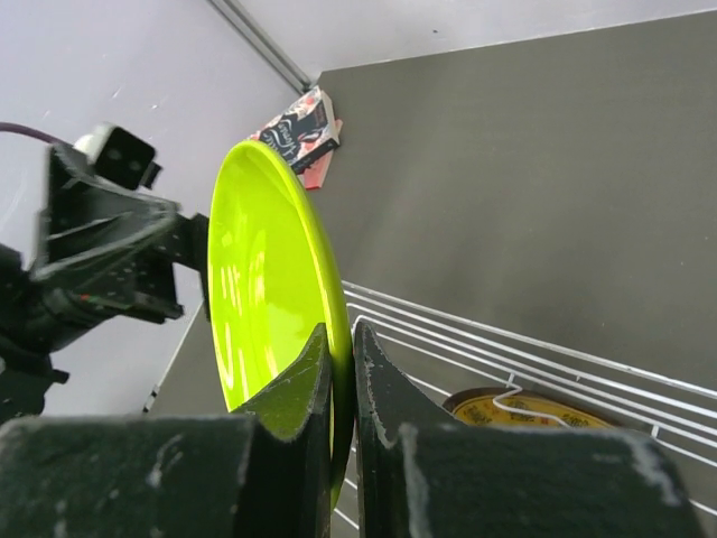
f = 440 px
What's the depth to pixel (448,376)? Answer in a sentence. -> The distance between the lens and pixel (448,376) is 44.4 centimetres.
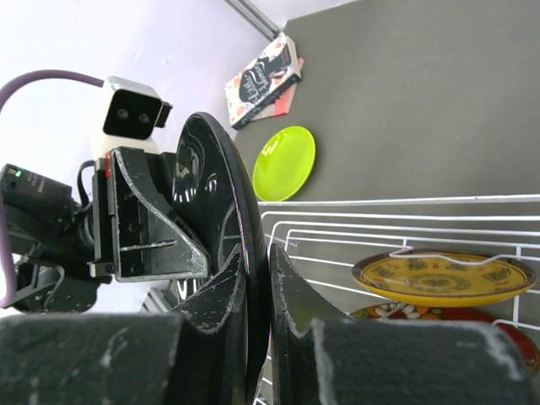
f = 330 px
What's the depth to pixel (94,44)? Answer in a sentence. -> The distance between the lens and pixel (94,44) is 64.2 centimetres.
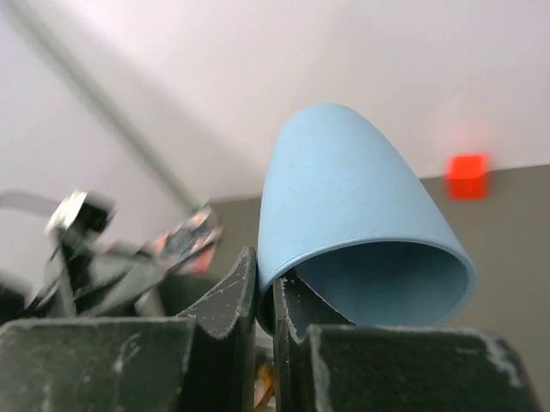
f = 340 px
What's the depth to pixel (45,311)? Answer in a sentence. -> The distance between the lens and pixel (45,311) is 31.9 centimetres.
